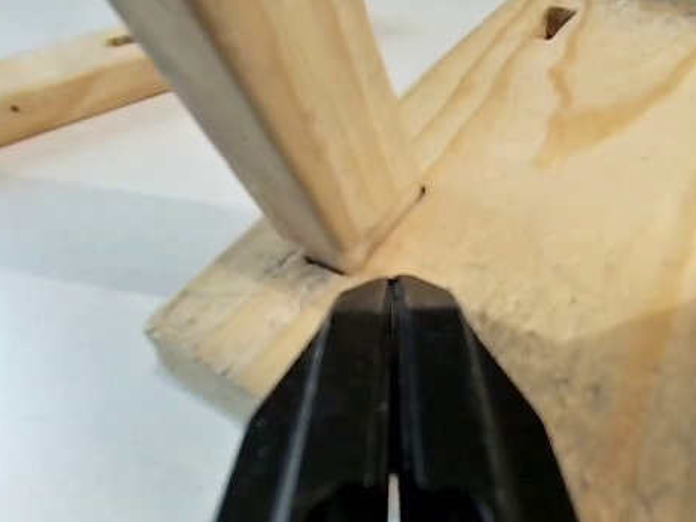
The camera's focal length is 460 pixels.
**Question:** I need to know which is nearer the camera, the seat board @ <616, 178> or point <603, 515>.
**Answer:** point <603, 515>

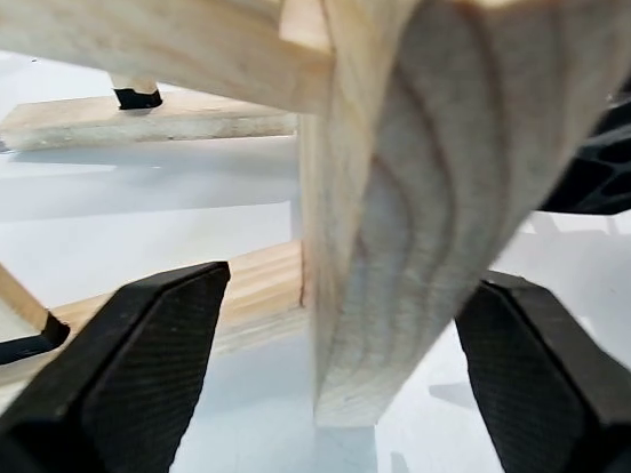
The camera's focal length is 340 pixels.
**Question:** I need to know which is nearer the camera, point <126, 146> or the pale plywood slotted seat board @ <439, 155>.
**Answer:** pale plywood slotted seat board @ <439, 155>

